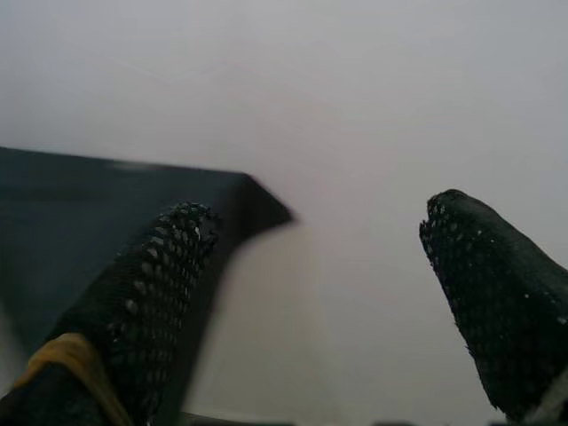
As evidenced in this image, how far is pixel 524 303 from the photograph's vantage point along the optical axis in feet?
0.205

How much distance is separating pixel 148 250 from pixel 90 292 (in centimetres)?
1.3

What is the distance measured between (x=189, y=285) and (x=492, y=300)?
6.7 cm

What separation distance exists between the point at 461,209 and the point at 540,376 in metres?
0.038

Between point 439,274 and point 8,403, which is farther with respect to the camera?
point 439,274

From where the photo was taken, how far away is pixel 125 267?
0.066 meters

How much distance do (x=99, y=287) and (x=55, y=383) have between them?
0.069 ft

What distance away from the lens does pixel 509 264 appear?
0.220 ft

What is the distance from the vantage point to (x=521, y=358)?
64 millimetres

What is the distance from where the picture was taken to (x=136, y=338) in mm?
64

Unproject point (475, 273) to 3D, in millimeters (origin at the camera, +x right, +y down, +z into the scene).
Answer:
(40, 15, 75)

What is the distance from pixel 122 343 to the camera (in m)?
0.063

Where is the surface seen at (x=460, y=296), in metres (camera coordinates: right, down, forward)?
(0.040, 0.021, 0.082)

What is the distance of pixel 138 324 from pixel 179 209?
31 mm

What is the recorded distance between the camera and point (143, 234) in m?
0.073

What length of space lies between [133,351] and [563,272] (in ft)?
0.262

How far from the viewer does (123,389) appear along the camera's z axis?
61 mm

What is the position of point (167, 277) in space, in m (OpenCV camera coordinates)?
(-0.028, 0.017, 0.084)

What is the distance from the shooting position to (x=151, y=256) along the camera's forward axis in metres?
0.073

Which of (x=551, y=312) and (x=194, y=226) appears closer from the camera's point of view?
(x=551, y=312)

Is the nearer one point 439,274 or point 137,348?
point 137,348
